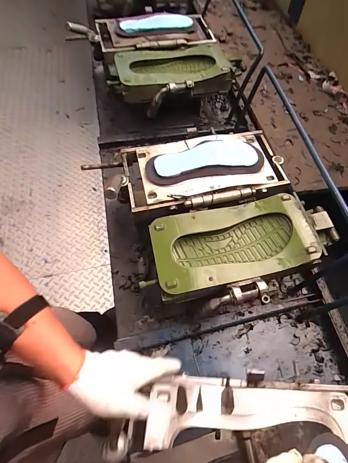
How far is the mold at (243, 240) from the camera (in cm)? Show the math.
Edges: (154, 262), (331, 220)
Actual size ≈ 38.3 cm
Apparent size = √((331 - 154)² + (262 - 220)²) = 182 px
Focal length ≈ 270 px
Depth = focal length · actual size / apparent size = 270 · 38.3 / 182 = 56.8 cm
